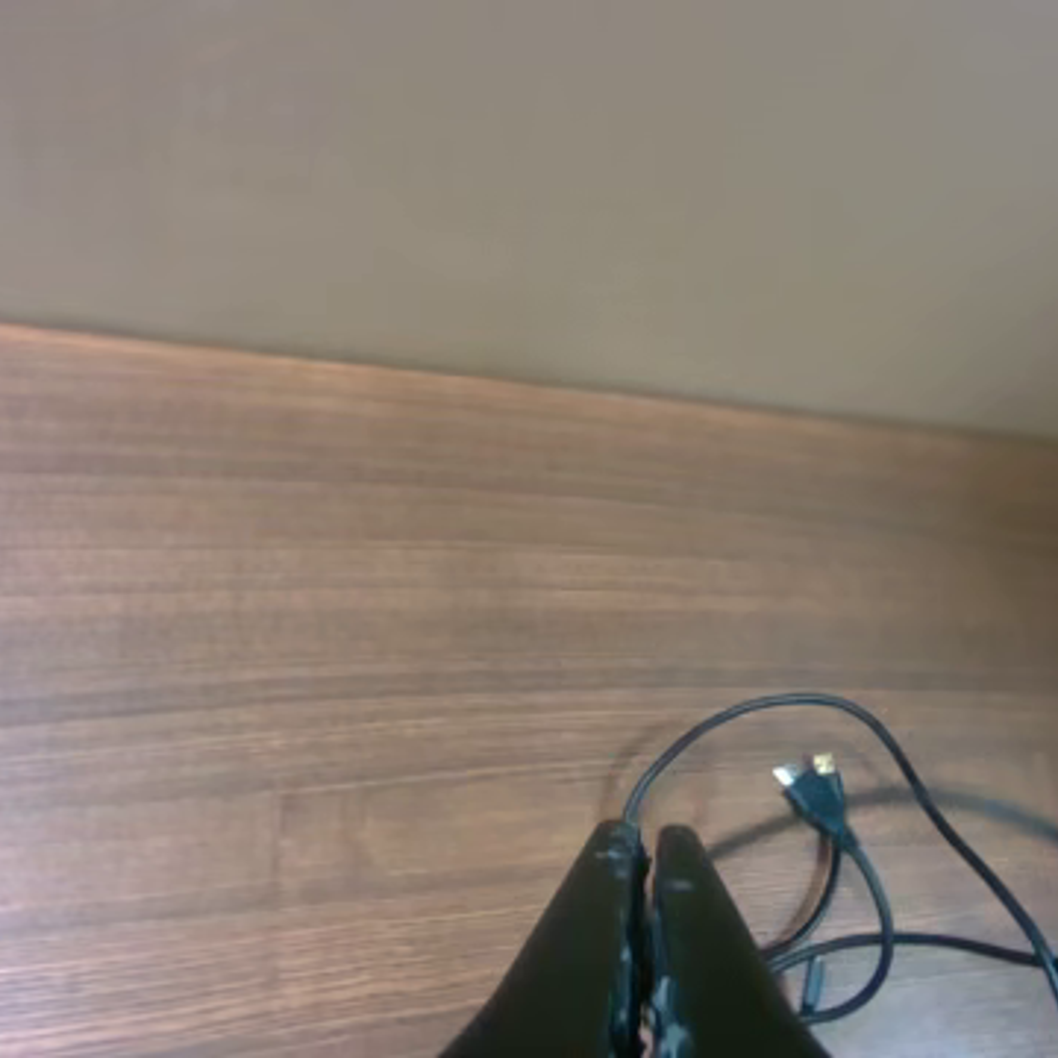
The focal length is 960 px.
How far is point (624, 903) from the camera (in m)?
0.075
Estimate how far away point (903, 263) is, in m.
0.634
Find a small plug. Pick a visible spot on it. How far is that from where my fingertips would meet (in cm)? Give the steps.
Where the fingertips would meet: pixel (647, 868), depth ≈ 9.5 cm
Small plug: pixel (815, 783), depth ≈ 55.8 cm
Ahead = object depth − fingertip depth = 55.8 − 9.5 = 46.3 cm
Right of the fingertips ≈ 9.4 cm
Down from the fingertips ≈ 11.4 cm
Distance = √(ahead² + right² + down²) = √(46.3² + 9.4² + 11.4²) = 48.6 cm
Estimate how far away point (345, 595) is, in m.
0.518
